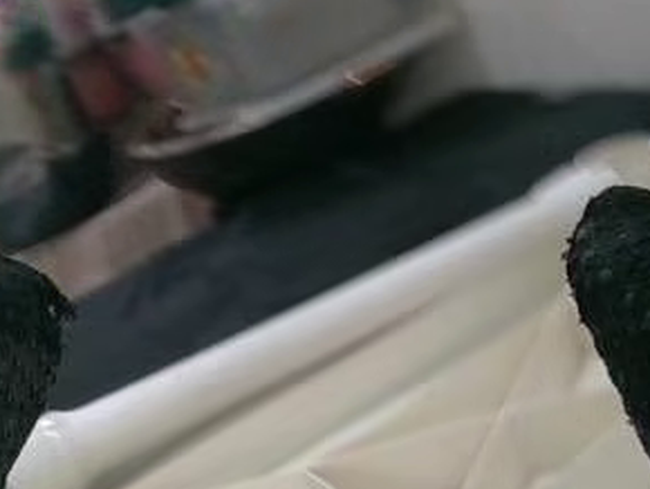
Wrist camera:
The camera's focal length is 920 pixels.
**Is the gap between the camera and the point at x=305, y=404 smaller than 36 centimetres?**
No.

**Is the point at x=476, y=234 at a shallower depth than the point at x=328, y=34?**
Yes.

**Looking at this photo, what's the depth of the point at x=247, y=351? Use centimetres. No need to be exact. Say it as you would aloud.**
Fifty-two centimetres.

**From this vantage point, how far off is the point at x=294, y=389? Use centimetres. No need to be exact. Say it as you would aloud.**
Fifty-one centimetres.

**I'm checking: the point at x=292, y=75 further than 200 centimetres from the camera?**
No.

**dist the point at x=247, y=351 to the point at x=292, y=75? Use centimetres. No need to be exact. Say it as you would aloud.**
Fifty centimetres.

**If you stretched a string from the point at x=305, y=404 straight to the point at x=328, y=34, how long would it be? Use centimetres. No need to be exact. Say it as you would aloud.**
Fifty-five centimetres.

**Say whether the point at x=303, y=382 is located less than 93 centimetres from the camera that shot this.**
Yes.

